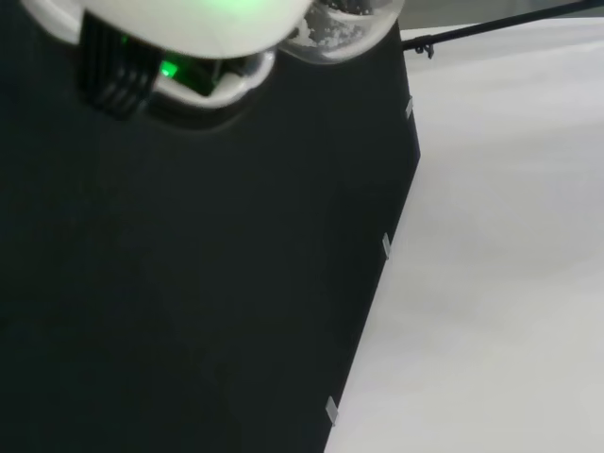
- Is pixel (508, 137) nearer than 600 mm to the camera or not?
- no
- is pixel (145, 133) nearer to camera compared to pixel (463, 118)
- yes
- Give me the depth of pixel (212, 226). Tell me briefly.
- The depth at pixel (212, 226) is 500 mm.
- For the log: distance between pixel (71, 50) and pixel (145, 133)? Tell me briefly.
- Pixel (71, 50) and pixel (145, 133) sit about 79 mm from each other.
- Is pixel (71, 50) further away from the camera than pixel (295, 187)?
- no
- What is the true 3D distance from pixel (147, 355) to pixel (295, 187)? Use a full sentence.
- A straight line from pixel (147, 355) to pixel (295, 187) would be 271 mm long.
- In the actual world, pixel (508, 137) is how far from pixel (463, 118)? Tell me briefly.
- The estimated distance from pixel (463, 118) to pixel (508, 137) is 106 mm.
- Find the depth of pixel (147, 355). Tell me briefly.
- The camera sees pixel (147, 355) at a depth of 433 mm.
